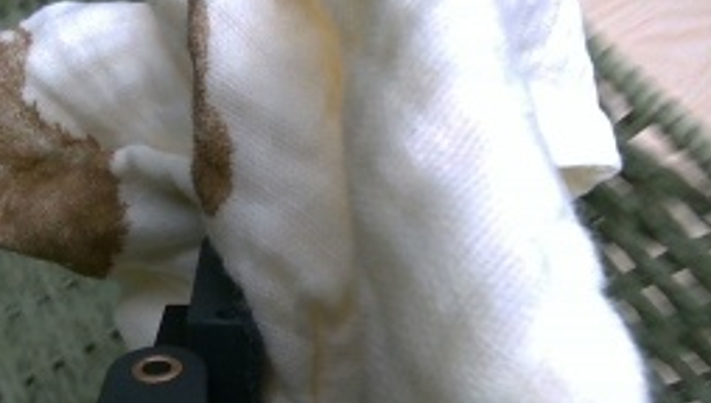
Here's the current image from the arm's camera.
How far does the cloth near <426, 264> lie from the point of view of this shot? approx. 6.1 centimetres
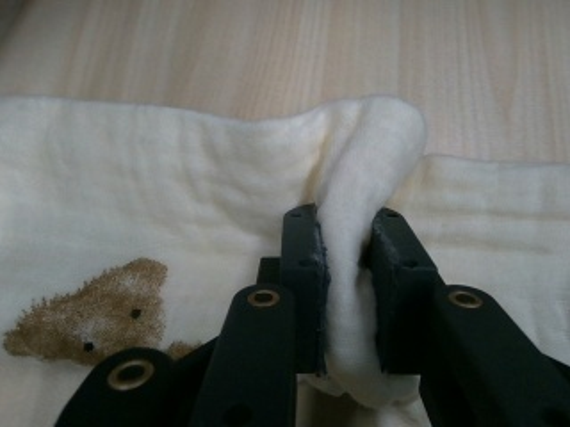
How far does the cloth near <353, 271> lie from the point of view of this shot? approx. 8.9 centimetres
